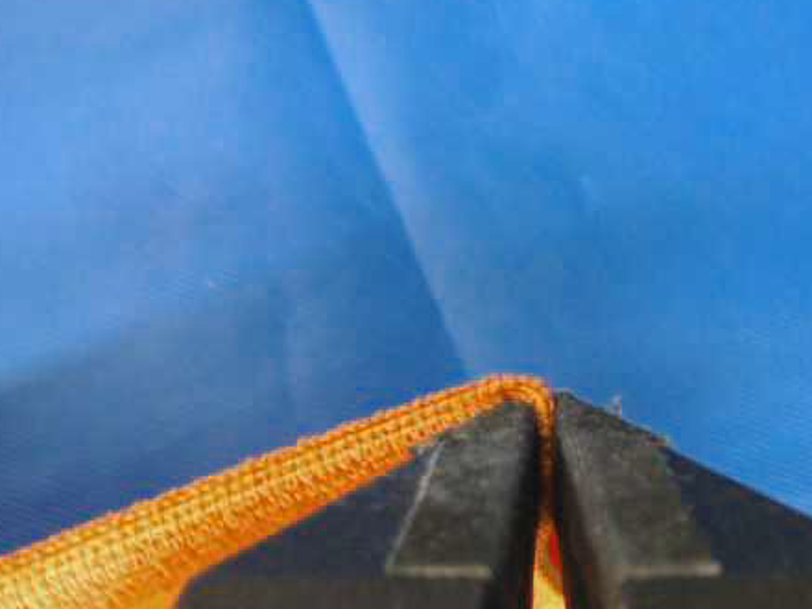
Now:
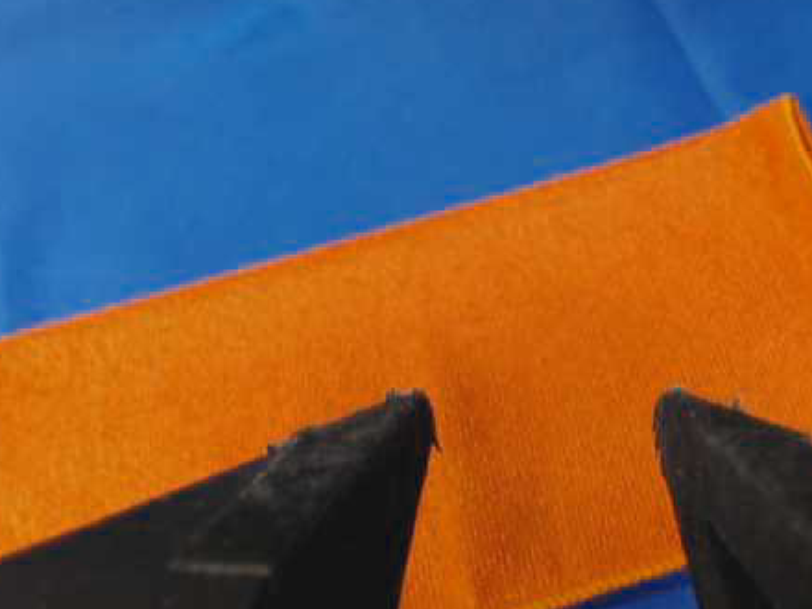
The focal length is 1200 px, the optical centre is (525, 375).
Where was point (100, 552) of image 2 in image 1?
on the gripper
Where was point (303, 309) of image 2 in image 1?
out of view
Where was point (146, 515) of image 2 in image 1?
on the gripper
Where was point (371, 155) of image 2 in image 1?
out of view
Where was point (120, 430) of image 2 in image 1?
out of view
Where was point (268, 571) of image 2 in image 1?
on the gripper
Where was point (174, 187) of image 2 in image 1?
out of view
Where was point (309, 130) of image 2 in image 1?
out of view
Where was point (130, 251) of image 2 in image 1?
out of view
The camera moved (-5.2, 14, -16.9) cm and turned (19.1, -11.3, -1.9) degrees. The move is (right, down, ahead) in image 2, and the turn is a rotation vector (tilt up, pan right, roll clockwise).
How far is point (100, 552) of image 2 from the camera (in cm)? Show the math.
Match in image 1: it moves with the camera, so can't triangulate
Depth: about 9.2 cm
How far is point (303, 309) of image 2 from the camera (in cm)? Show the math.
Match in image 1: out of view, so can't triangulate
Depth: about 38.3 cm
